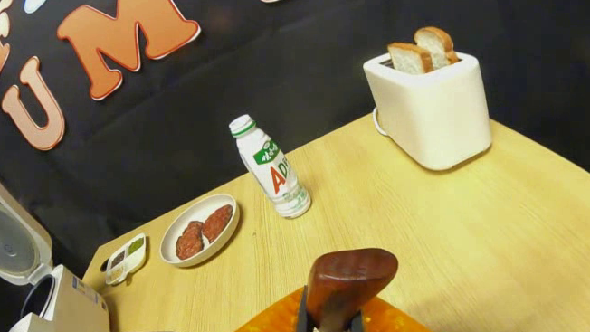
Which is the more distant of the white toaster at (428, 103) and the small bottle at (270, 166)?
The small bottle.

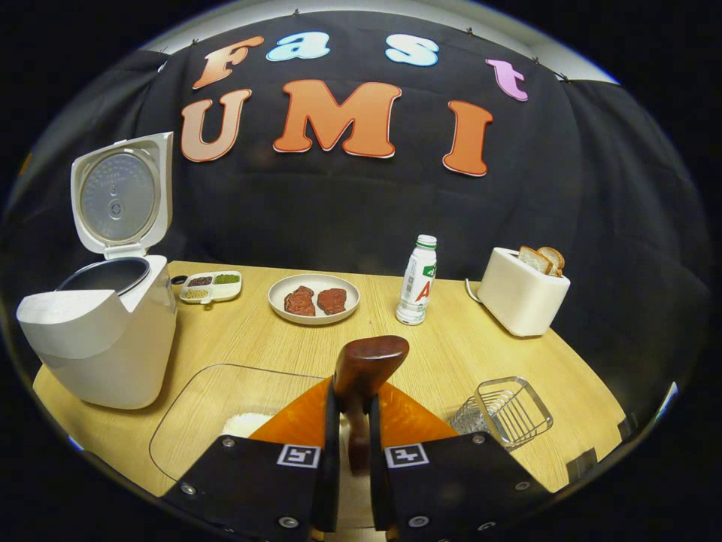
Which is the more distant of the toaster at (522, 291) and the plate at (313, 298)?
The plate.

